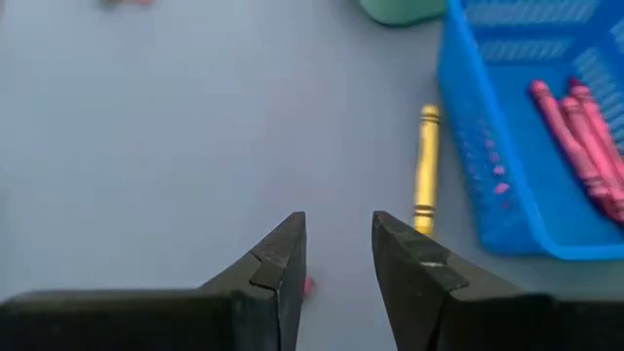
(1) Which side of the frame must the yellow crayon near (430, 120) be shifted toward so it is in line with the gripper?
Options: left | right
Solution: left
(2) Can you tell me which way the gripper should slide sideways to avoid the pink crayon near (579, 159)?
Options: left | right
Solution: left
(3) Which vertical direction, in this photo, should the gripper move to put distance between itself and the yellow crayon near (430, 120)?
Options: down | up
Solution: down
